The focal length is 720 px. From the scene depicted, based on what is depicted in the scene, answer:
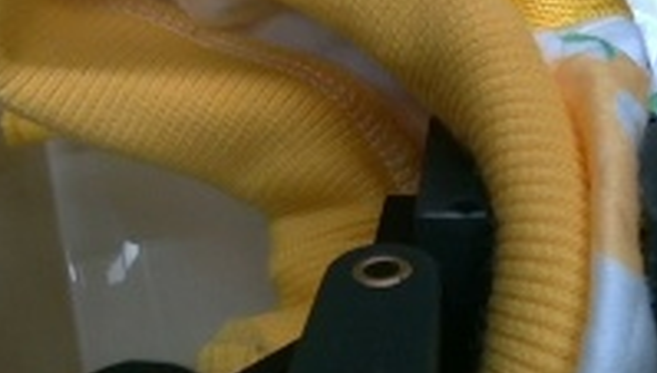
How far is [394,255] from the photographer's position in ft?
0.25

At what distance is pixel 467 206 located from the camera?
8.2 centimetres

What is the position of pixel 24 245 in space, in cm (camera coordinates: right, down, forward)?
(-6.4, 1.2, 17.3)

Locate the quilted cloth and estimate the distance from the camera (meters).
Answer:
(549,169), 0.080 meters

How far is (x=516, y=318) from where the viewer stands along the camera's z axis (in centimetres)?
7.7

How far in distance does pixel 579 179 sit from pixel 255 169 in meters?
0.06

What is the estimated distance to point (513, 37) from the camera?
0.09 m

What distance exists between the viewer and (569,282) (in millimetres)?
76

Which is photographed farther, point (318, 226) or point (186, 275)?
point (186, 275)

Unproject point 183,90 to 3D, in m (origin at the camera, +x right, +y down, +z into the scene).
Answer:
(-0.023, -0.016, 0.123)

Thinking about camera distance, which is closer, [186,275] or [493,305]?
[493,305]

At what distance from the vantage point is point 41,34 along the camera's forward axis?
0.387 ft

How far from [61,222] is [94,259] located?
13 millimetres

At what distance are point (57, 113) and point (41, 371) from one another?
65 millimetres

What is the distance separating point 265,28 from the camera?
122 millimetres

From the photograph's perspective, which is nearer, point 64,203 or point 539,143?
point 539,143

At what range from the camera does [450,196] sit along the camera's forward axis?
83mm
